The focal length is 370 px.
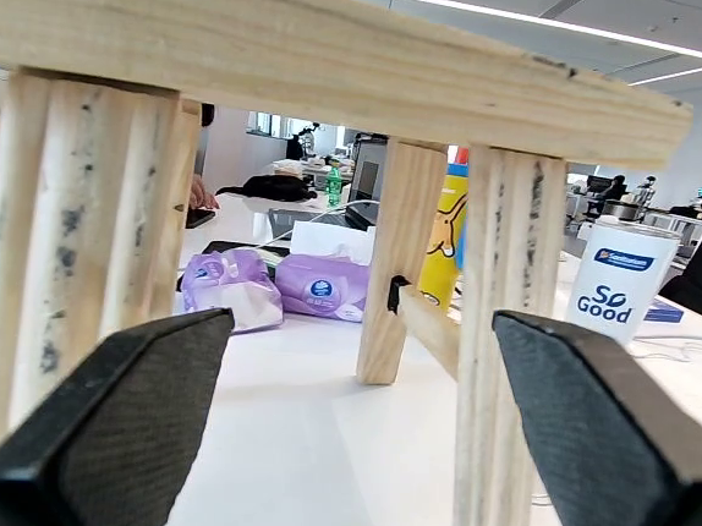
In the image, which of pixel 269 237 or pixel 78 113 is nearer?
pixel 78 113

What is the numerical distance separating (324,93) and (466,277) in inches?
3.17

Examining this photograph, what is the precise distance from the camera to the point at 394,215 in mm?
252

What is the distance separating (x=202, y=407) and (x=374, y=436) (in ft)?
0.728

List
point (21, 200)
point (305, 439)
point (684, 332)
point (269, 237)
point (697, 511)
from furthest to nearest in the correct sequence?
point (269, 237) > point (684, 332) > point (305, 439) > point (21, 200) > point (697, 511)

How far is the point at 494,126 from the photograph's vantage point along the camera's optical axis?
10.5 centimetres

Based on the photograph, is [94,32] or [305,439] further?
[305,439]

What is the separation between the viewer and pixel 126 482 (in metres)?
0.056

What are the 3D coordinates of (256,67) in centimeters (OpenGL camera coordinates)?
(-2.2, 4.6, -9.2)

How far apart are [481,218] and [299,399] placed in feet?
0.779

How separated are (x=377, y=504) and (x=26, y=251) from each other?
0.215 metres

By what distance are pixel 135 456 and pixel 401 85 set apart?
99 mm

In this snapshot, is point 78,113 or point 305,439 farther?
point 305,439

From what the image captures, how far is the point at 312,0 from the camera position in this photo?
8.9 cm

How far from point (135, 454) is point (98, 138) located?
84 millimetres

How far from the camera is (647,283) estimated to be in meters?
0.394

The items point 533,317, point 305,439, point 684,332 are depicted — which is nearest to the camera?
point 533,317

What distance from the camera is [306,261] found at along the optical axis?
0.475 m

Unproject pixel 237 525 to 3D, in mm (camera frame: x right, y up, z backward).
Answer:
(-62, -143, -192)

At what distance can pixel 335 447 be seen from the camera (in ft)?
0.843

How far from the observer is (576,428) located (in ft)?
0.196

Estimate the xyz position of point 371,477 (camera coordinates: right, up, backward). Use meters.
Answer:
(0.013, -0.143, -0.235)

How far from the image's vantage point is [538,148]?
0.361ft
